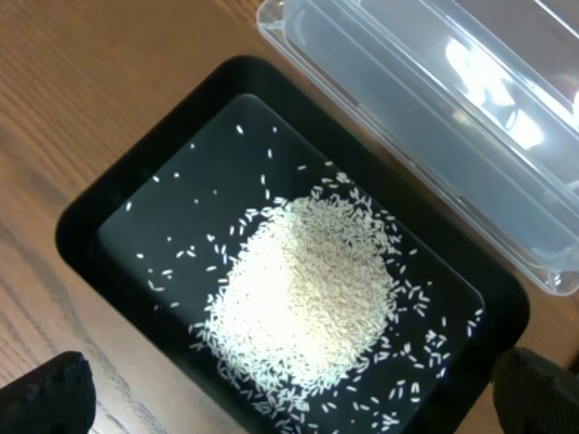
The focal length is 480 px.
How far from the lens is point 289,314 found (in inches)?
13.26

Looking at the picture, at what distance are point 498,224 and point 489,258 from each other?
1.39 inches

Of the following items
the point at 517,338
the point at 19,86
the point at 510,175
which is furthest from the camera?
the point at 19,86

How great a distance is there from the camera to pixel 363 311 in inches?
13.52

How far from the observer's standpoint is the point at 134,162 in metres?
0.33

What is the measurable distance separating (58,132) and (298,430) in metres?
0.27

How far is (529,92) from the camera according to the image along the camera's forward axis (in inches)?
15.40

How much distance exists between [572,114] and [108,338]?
1.282 feet

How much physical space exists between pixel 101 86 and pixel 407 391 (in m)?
0.31

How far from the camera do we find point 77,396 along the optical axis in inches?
3.81

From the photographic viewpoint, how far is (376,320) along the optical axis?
0.34 m

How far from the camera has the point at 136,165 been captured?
0.33m

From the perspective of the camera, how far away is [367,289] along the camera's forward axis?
347 mm

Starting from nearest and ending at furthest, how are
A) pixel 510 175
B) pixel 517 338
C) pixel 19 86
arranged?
1. pixel 510 175
2. pixel 517 338
3. pixel 19 86

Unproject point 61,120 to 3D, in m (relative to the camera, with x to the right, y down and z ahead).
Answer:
(-0.167, -0.071, 0.350)

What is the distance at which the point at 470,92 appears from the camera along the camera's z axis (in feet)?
1.28

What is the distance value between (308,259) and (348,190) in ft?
0.20

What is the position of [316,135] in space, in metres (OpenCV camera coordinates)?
(0.020, -0.061, 0.361)

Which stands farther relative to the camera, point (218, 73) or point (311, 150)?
point (311, 150)

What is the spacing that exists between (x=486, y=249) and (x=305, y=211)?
0.14 metres

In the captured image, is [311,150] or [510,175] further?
[311,150]

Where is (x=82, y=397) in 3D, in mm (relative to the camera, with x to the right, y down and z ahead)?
(-42, 37, 98)

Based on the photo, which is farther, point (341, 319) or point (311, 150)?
point (311, 150)
